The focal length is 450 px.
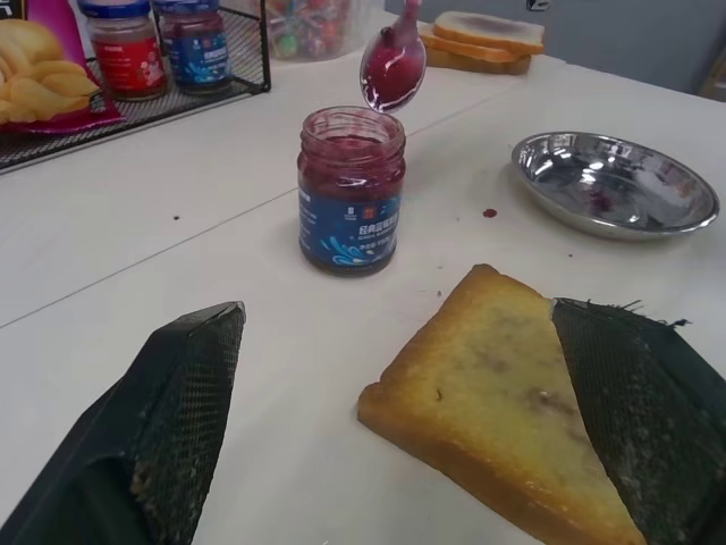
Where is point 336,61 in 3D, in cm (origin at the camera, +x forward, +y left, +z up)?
(55.0, 3.2, 26.6)

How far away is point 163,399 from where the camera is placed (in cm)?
6.2

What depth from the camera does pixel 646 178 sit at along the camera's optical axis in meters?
0.333

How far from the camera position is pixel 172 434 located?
0.211 ft

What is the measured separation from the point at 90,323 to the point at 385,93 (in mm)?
182

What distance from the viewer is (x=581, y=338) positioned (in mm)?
91

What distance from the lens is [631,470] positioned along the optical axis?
73mm

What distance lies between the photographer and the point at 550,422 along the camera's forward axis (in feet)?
0.558

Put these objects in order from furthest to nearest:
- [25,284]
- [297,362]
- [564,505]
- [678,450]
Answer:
[25,284] → [297,362] → [564,505] → [678,450]

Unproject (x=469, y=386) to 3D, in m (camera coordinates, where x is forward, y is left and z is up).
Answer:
(0.180, -0.043, -0.044)

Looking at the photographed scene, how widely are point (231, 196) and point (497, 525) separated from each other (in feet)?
0.824

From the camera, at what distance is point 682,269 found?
0.912 ft

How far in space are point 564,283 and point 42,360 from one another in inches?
10.64

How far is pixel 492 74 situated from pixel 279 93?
269 millimetres

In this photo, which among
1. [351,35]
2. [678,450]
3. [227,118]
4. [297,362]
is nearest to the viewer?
[678,450]

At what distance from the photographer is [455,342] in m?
0.198

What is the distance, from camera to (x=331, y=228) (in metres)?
0.230

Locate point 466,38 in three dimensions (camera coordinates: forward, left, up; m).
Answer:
(0.526, -0.123, 0.283)

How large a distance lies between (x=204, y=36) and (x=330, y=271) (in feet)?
0.958

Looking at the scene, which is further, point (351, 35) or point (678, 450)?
point (351, 35)

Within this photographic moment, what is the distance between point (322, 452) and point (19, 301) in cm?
17.6

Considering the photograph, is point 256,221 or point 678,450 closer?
point 678,450

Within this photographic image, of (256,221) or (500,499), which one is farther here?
(256,221)
